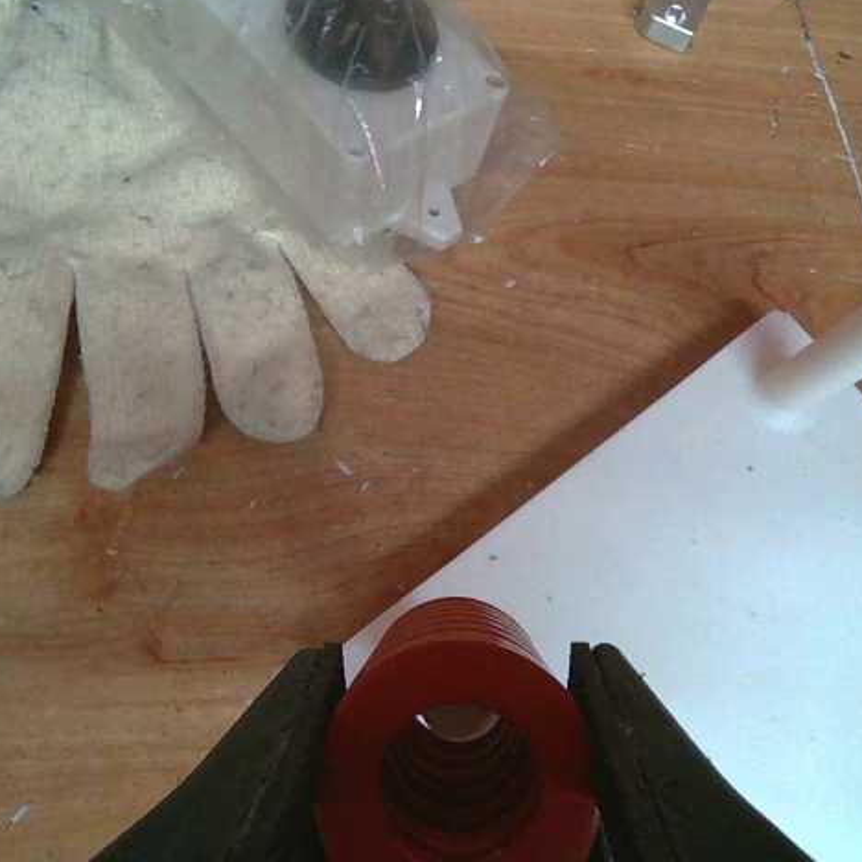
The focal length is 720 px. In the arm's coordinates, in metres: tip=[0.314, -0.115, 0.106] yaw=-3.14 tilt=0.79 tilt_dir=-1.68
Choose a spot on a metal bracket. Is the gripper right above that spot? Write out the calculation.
Metal bracket: at (669, 19)
Where the gripper would land: (459, 681)
Offset right in the image ≈ 0.080 m
Offset up in the image ≈ 0.212 m
Image right, in the arm's axes = (cos(yaw), sin(yaw)) = (cos(-3.14), sin(-3.14)) = (-1.000, -0.002)
Image up, in the arm's axes = (-sin(yaw), cos(yaw)) = (0.002, -1.000)
Move = offset right * image right + offset up * image up = 0.080 * (-1.000, -0.002) + 0.212 * (0.002, -1.000) = (-0.080, -0.212) m
New position = tip + move = (0.314, -0.115) + (-0.080, -0.212) = (0.234, -0.327) m
Distance to move = sqrt((-0.080)^2 + (-0.212)^2) = 0.227 m
Lined up (within 0.02 m)? 0.227 >= 0.02, so no
